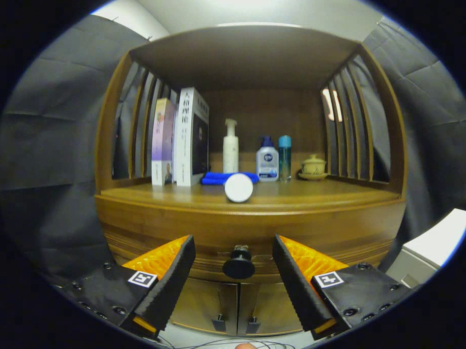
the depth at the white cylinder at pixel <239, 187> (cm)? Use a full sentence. The white cylinder at pixel <239, 187> sits 21.1 cm from the camera.
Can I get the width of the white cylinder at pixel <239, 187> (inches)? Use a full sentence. The span of the white cylinder at pixel <239, 187> from edge to edge is 1.5 in.
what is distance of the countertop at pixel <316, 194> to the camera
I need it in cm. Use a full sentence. The countertop at pixel <316, 194> sits 26.1 cm from the camera.
